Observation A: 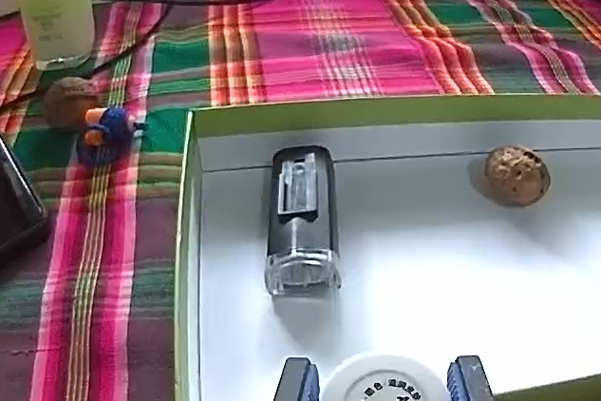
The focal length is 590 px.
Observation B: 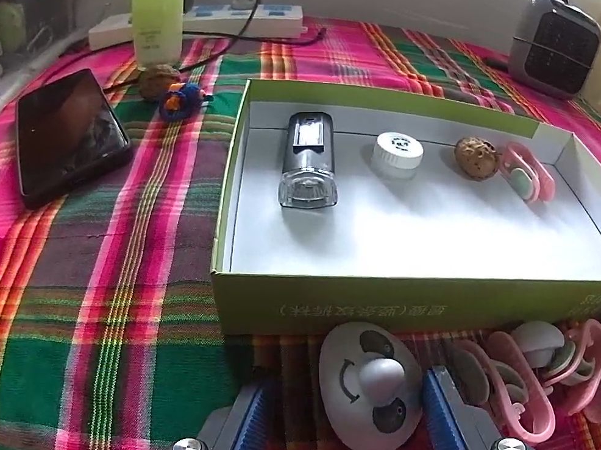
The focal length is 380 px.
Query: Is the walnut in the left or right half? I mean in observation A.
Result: Right.
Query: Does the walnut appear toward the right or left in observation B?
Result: Right.
